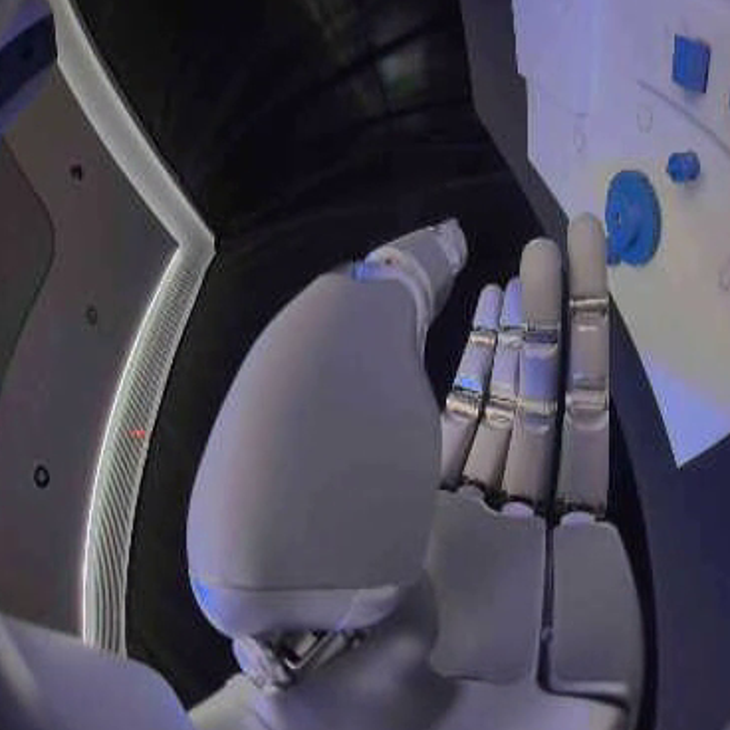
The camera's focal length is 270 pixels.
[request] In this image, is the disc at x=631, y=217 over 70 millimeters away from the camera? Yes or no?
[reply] yes
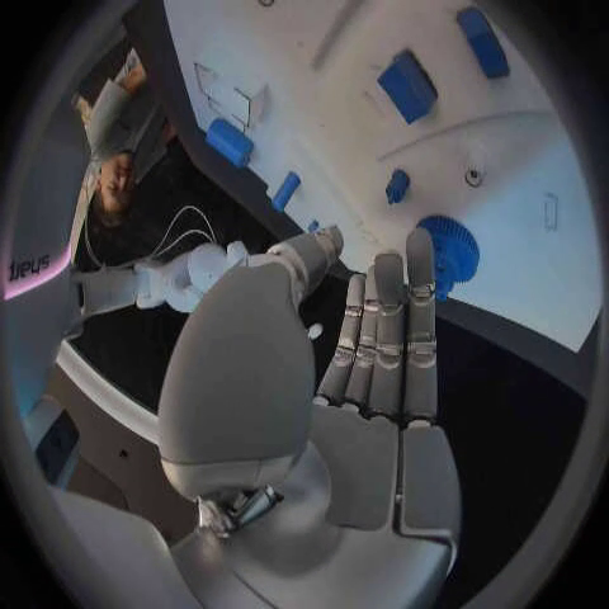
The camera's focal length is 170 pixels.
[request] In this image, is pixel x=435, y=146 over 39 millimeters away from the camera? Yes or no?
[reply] yes
